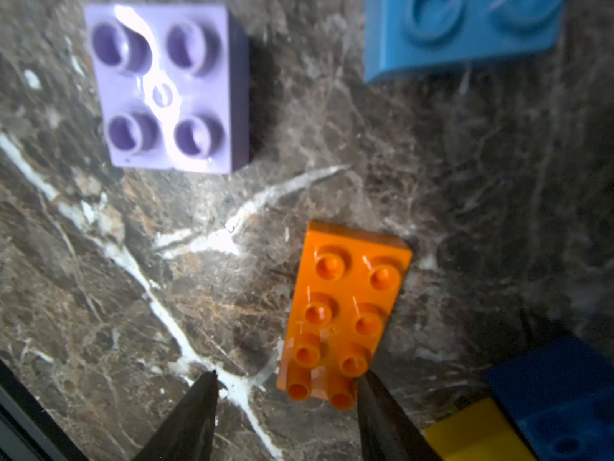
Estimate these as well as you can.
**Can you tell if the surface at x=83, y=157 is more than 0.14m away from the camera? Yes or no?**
no

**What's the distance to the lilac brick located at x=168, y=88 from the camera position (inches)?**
roughly 2.2in

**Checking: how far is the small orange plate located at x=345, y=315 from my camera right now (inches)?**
roughly 3.4in

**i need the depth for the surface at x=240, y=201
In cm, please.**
roughly 8.5cm

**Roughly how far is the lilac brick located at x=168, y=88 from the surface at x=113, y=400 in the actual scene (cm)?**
roughly 14.3cm

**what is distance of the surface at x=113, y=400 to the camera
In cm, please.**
roughly 11.9cm

